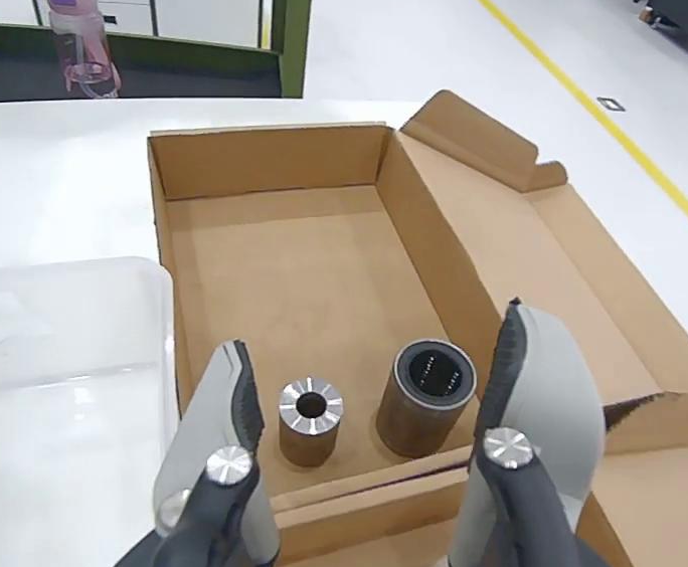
- Answer this for the image: the silver-faced bushing near (x=311, y=422) closer to the camera than the cardboard wall near (x=364, y=492)?
= no
- Answer this for the image: pixel (x=680, y=15) closer to the camera than pixel (x=244, y=177)?
= no
- Answer this for the image: pixel (x=587, y=90) closer to the camera than pixel (x=200, y=453)?
= no
- Answer this for the image: pixel (x=426, y=151) closer to the camera than pixel (x=611, y=483)?
= no
- How much is the distance from the cardboard wall near (x=364, y=492) to the silver-faced bushing near (x=311, y=422) (centimeters)?
= 5.6
- How far away does pixel (x=325, y=470) sit from the point where this was shot (centimeters)?
= 30.8
